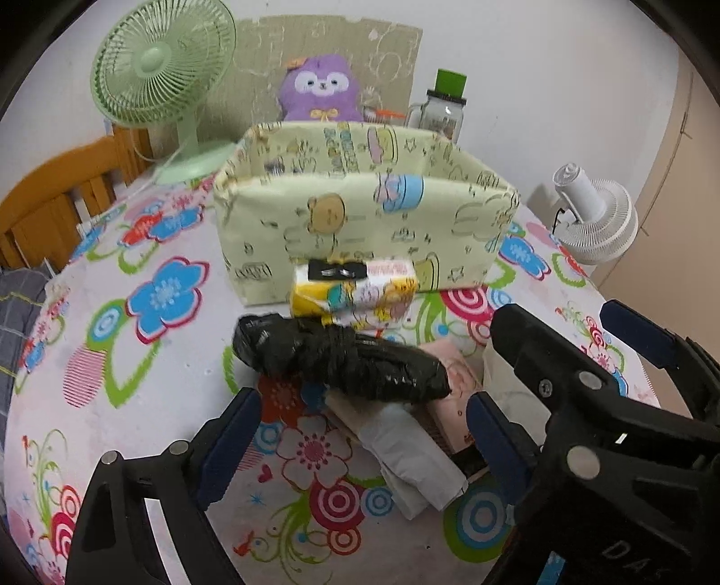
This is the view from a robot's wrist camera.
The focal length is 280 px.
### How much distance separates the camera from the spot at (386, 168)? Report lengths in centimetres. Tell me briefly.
Roughly 26.5cm from the viewpoint.

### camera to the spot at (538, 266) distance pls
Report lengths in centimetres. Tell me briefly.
About 27.7cm.

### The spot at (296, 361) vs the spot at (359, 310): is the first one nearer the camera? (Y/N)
Y

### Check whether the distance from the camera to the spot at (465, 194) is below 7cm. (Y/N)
N

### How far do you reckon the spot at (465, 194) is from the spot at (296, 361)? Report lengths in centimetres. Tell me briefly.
Looks like 13.4cm.

